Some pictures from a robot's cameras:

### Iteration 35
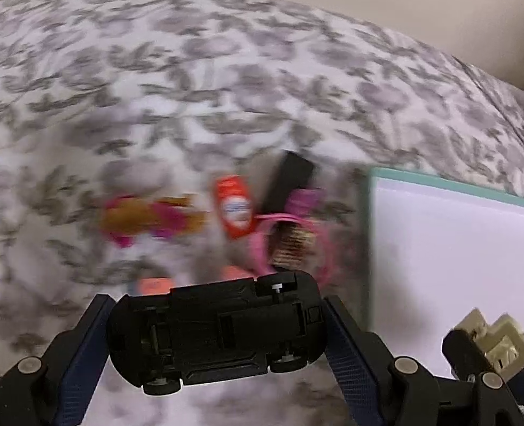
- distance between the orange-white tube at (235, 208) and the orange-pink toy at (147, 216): 68 millimeters
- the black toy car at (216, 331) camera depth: 99 millimeters
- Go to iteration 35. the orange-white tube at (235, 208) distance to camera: 255 millimeters

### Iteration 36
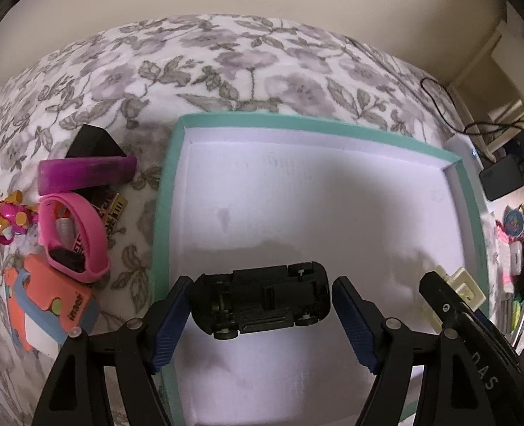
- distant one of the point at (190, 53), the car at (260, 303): the point at (190, 53)

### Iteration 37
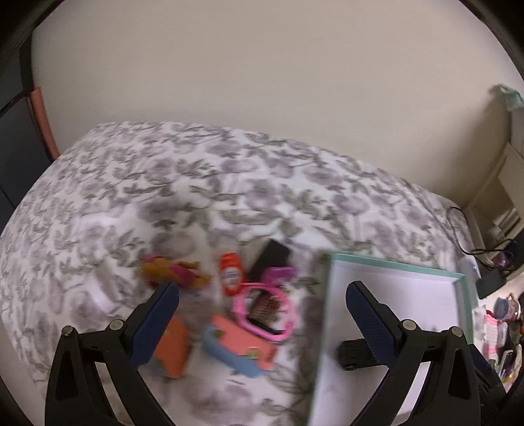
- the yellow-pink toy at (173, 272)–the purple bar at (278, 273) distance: 107 millimeters
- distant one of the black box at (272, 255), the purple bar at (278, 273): the black box
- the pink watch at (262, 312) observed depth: 199 millimeters
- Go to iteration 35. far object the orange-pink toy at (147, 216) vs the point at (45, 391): the orange-pink toy at (147, 216)
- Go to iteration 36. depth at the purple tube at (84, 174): 100 millimeters
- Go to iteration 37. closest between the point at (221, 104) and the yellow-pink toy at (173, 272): the yellow-pink toy at (173, 272)
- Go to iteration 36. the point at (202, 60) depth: 196 millimeters
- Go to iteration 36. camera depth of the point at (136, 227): 135 millimeters
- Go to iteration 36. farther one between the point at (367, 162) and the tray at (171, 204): the point at (367, 162)
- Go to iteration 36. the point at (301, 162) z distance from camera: 164 millimeters
